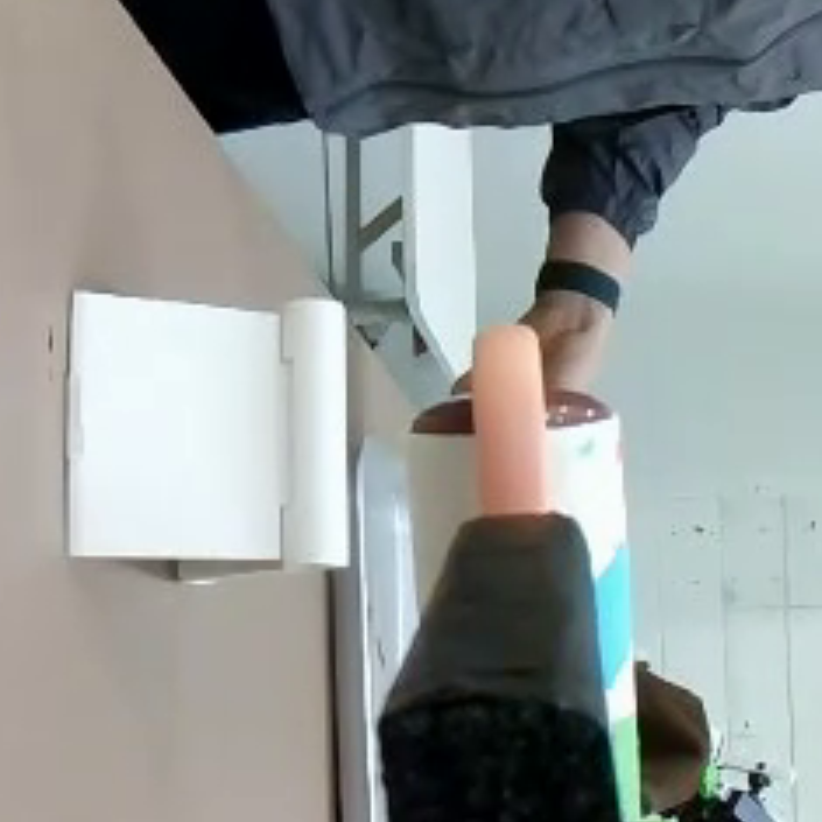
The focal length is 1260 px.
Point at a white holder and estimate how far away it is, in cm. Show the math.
Pixel: (204, 407)
Endpoints: (68, 433), (344, 433)
Size in pixels = 344 - 68 = 276 px
Real size ~ 10.9 cm
Depth = focal length * real size / size in pixels = 1260 * 10.9 / 276 = 49.8 cm
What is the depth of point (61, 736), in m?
0.447
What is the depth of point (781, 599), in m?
4.099
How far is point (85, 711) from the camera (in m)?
0.470
